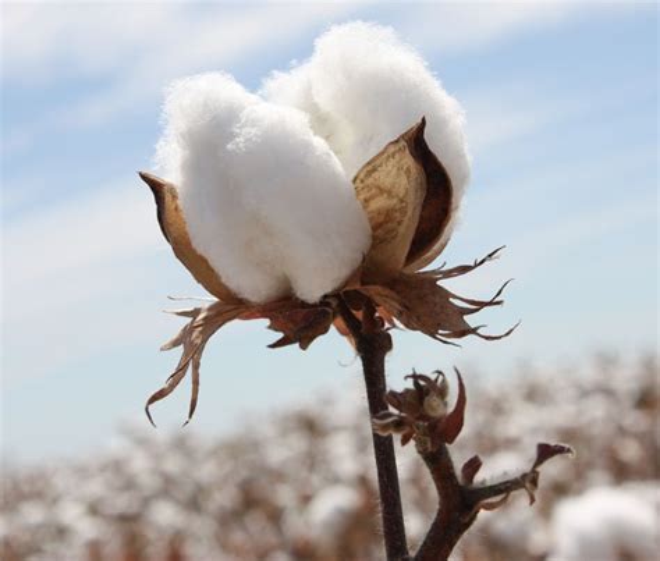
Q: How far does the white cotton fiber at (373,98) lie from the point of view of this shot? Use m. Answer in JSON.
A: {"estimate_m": 0.406}
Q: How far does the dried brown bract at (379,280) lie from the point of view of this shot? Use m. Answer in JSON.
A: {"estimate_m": 0.404}
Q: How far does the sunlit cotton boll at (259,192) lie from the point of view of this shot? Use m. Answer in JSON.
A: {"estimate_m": 0.386}
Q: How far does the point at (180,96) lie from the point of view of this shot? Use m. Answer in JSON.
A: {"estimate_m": 0.408}
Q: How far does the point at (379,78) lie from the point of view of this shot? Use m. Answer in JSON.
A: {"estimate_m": 0.407}
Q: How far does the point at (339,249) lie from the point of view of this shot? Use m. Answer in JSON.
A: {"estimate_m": 0.392}
